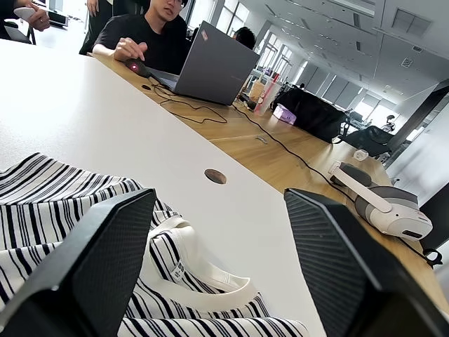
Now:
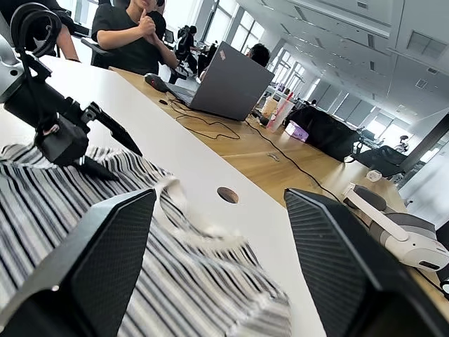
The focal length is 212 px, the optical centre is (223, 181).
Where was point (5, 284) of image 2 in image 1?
out of view
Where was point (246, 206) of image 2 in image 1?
[234, 186]
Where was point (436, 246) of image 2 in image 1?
[418, 216]
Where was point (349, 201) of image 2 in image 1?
[335, 178]
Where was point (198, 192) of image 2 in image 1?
[185, 174]
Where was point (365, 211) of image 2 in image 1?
[351, 187]
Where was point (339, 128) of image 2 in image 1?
[326, 109]
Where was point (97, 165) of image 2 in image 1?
moved
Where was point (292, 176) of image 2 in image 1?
[280, 157]
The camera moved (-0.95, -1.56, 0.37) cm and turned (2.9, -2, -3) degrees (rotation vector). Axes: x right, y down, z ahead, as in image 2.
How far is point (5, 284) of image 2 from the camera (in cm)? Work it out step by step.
Match in image 1: out of view, so can't triangulate
Depth by eye: about 16.4 cm
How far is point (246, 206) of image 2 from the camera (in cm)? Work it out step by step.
Match in image 1: (234, 186)
Lens distortion: small
Without the rotation = (234, 186) rotated by (-2.9, 2, 3) degrees = (241, 198)
Parallax in y = 198 - 206 = -8 px, too small to triangulate
Depth by eye: about 41.5 cm
